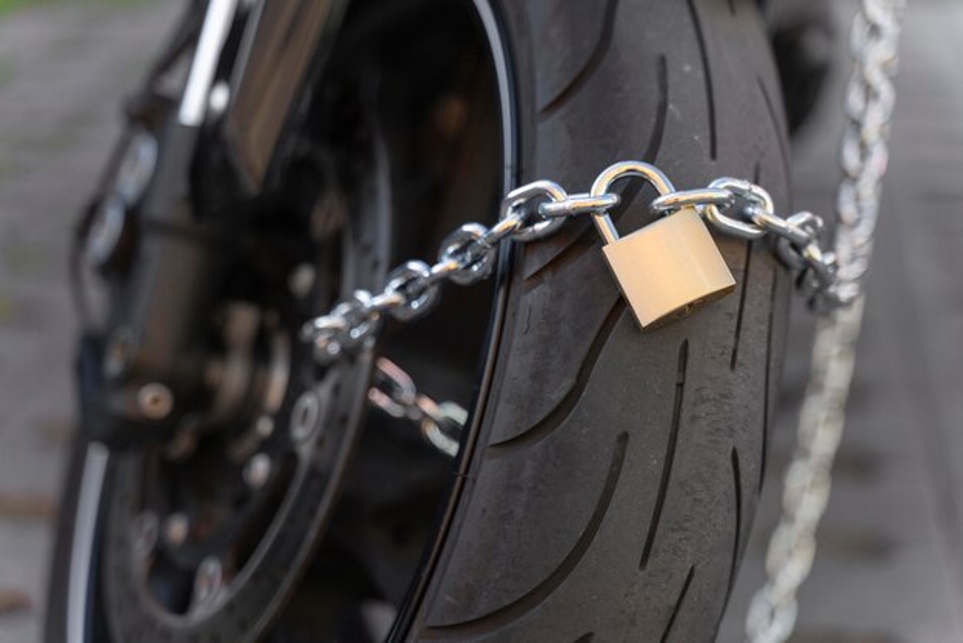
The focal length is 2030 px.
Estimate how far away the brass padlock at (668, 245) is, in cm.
77.7
